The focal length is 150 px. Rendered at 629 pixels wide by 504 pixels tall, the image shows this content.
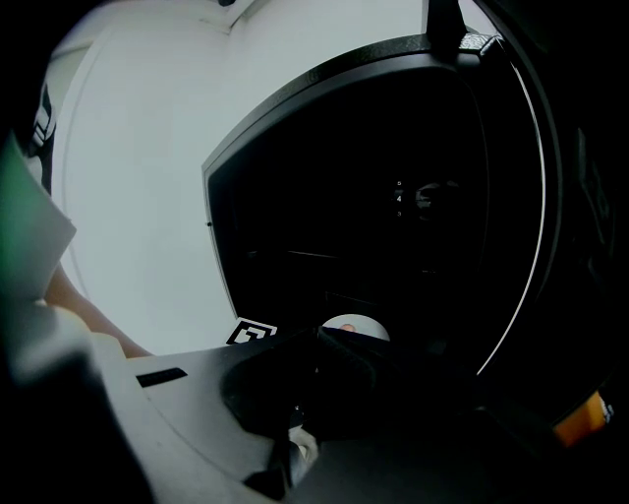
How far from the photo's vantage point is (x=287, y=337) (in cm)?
8.6
